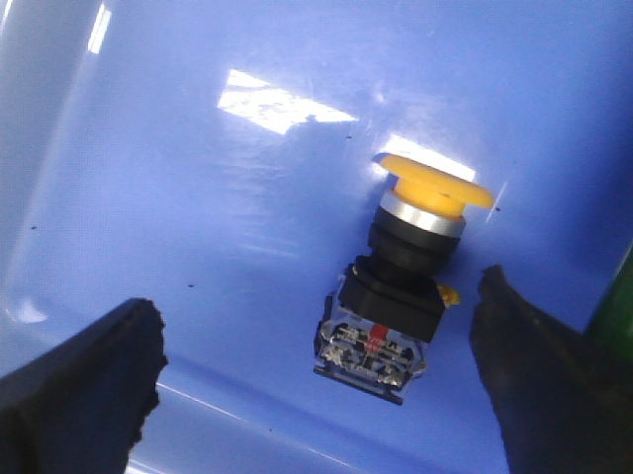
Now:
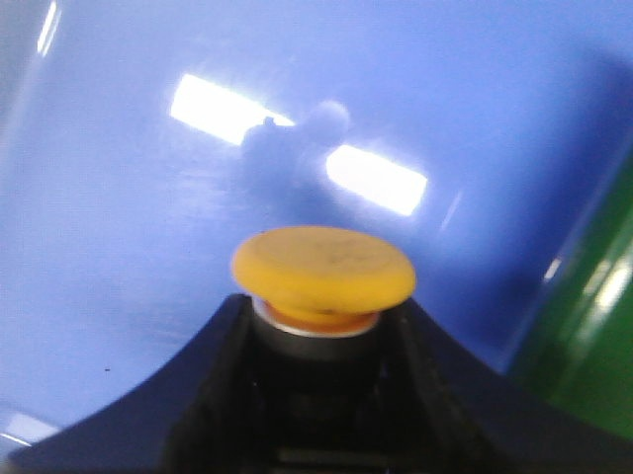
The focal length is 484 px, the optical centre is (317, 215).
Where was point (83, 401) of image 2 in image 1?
hidden
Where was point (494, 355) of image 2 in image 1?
[586, 272]
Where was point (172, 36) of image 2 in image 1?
out of view
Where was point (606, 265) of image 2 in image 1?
out of view
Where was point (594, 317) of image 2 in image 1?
out of view
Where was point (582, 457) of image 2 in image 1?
on the gripper
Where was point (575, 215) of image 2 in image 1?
out of view
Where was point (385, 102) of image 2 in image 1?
out of view
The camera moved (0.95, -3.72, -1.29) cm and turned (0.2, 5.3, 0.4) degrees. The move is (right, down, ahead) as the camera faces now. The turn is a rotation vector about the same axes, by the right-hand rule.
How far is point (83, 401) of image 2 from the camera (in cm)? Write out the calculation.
In image 1: hidden, so can't triangulate
Estimated depth ≈ 20.4 cm
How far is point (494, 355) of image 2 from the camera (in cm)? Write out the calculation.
In image 1: (586, 272)
Lens distortion: small
Corrected for the turn = (586, 272) rotated by (-0.2, -5.3, -0.4) degrees = (531, 269)
Shift in y = 269 - 355 = -86 px
Pixels from centre = 269 - 215 = 54 px
Depth = (focal length * move down - pixels from centre * move ahead) / shift = (484 * (-3.72) - 54 * (-1.29)) / (-86) = (-1800.48 - (-69.66)) / (-86) = -1730.82 / (-86) = 20.1 cm
